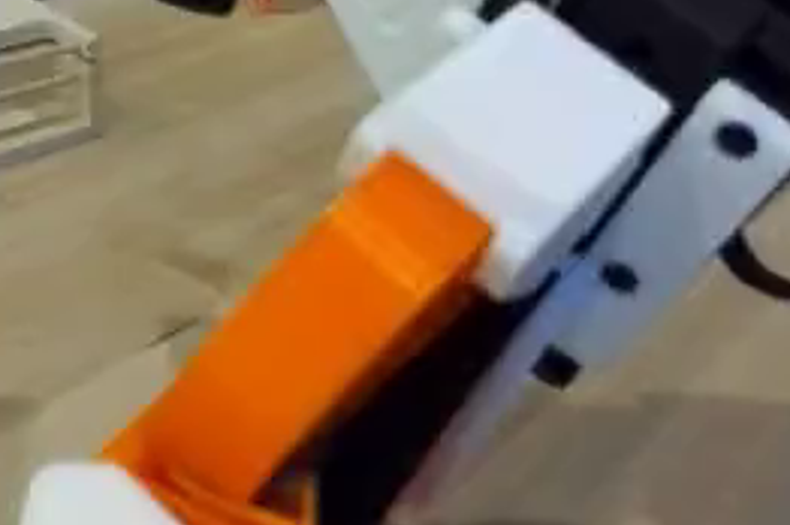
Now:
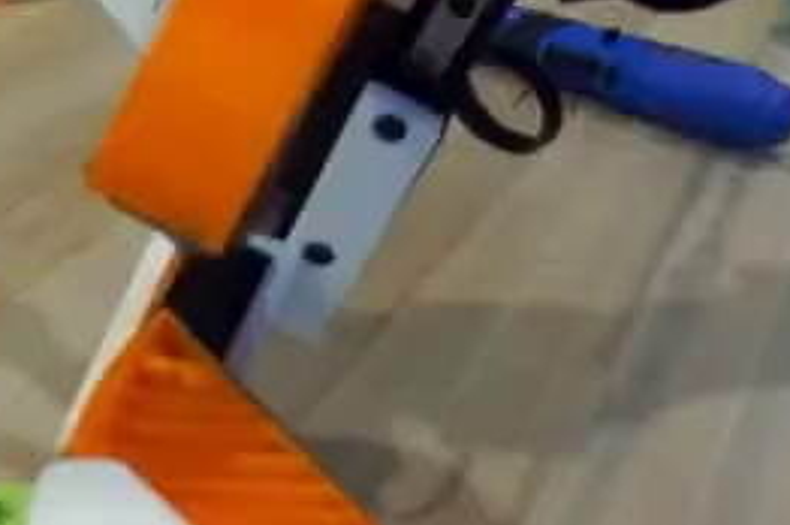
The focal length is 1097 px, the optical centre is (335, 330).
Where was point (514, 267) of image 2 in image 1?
[742, 309]
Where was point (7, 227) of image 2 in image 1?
[251, 219]
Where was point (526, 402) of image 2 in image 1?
[741, 445]
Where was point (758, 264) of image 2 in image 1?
out of view
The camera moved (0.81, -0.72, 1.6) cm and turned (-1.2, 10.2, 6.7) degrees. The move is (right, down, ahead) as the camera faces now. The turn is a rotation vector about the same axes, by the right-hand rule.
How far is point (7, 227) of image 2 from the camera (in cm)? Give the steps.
In image 1: (251, 219)
Lens distortion: small
Without the rotation = (251, 219) rotated by (1.2, -10.2, -6.7) degrees = (35, 214)
Disparity in x = 35 - 7 = 28 px
Pixels from centre = 35 - 335 = -300 px
Depth = (focal length * move right - pixels from centre * move ahead) / disparity = (1097 * 0.81 - (-300) * 1.6) / 28 = (888.57 - (-480)) / 28 = 1368.57 / 28 = 48.9 cm
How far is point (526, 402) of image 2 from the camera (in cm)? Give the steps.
In image 1: (741, 445)
Lens distortion: small
Without the rotation = (741, 445) rotated by (1.2, -10.2, -6.7) degrees = (539, 382)
Disparity in y = 382 - 402 = -20 px
Pixels from centre = 382 - 330 = 52 px
Depth = (focal length * move down - pixels from centre * move ahead) / disparity = (1097 * (-0.72) - 52 * 1.6) / (-20) = (-789.84 - 83.2) / (-20) = -873.04 / (-20) = 43.7 cm
